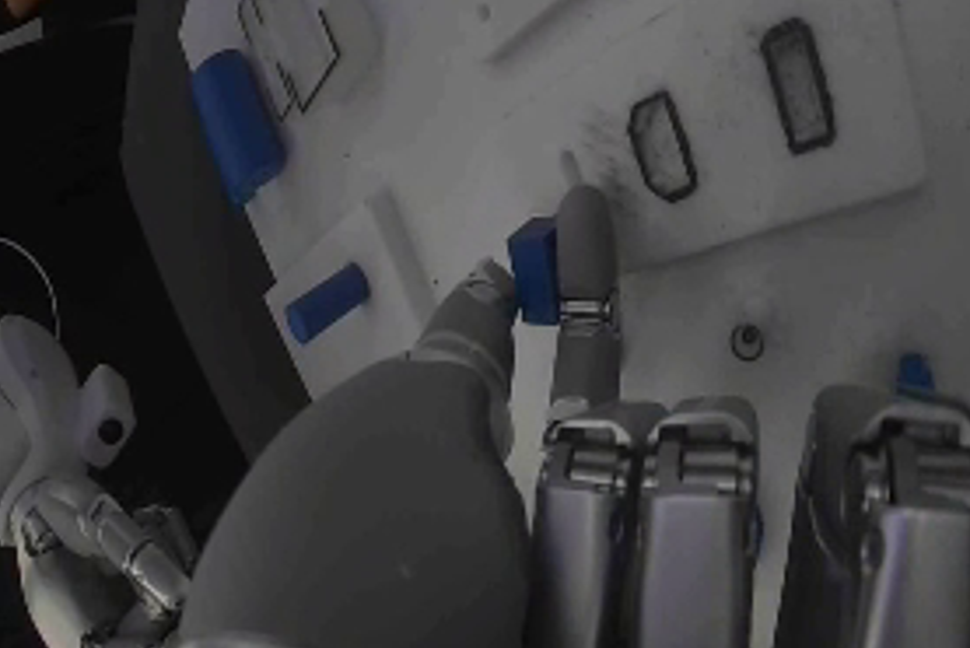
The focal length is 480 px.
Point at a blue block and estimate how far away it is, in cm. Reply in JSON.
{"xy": [246, 145], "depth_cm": 20.3}
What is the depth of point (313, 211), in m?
0.228
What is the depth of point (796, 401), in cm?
12.5
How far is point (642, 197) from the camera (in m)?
0.122
